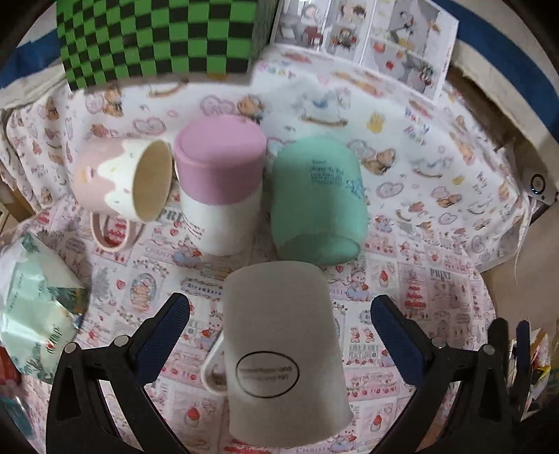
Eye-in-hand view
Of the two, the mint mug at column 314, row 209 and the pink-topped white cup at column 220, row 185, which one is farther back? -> The mint mug.
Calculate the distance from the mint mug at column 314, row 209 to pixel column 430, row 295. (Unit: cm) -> Approximately 21.3 centimeters.
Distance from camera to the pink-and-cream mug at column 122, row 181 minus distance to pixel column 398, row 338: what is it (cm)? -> Approximately 6.6 centimeters.
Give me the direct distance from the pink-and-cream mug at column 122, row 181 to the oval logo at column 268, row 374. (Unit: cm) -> Approximately 17.3 centimeters.
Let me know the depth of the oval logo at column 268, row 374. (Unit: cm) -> Approximately 9.3 centimeters.
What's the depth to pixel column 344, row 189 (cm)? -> Approximately 15.5 centimeters.
